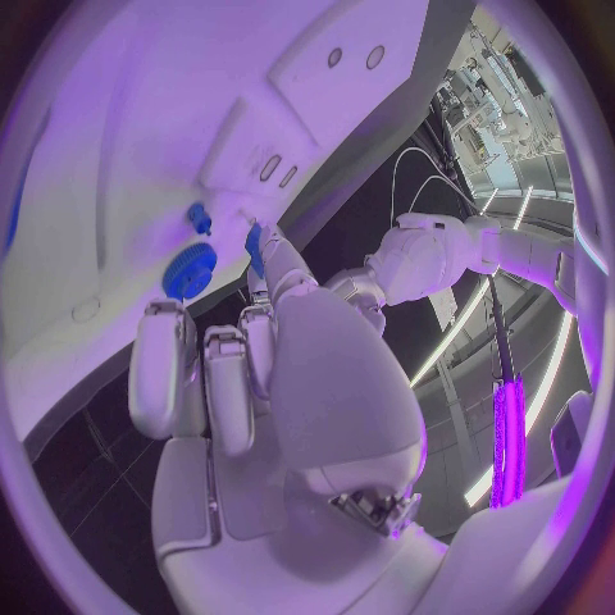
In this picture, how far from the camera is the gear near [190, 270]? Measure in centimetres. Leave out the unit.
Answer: 13.7
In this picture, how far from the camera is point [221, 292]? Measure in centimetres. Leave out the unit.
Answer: 31.5
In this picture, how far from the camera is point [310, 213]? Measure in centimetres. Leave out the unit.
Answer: 36.8
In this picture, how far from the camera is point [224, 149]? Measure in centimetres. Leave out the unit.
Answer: 8.2
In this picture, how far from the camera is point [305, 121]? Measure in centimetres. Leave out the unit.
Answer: 10.6
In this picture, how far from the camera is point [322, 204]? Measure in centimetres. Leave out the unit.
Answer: 37.7
